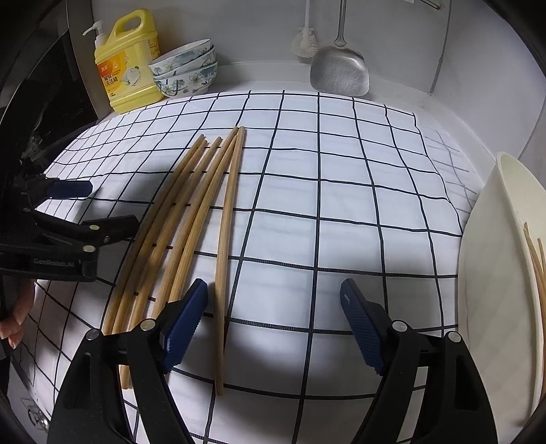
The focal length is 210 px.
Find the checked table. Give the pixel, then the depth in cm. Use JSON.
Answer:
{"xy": [341, 204], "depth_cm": 15.1}

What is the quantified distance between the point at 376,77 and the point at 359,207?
34.0cm

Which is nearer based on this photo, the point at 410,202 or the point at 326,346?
the point at 326,346

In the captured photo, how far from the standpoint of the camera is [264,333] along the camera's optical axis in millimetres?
105

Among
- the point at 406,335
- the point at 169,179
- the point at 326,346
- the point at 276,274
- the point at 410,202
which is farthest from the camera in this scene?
the point at 169,179

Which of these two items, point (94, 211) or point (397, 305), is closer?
point (397, 305)

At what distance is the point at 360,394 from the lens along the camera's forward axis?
0.082m

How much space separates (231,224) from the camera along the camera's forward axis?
0.143 m

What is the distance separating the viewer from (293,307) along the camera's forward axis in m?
0.113

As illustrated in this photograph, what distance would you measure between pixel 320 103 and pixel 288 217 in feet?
0.584

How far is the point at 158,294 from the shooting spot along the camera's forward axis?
4.41 inches

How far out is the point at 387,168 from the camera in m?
0.173

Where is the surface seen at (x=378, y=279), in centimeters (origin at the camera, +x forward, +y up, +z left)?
(11.9, -3.0, -6.6)

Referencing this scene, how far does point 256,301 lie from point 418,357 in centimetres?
8.8

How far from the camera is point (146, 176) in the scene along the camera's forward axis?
17.8 cm

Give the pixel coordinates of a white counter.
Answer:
(450, 116)

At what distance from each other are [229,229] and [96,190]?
7.28 inches

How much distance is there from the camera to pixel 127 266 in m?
0.124

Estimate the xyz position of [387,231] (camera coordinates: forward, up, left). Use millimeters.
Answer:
(137, 1, -83)

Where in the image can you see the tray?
(494, 273)
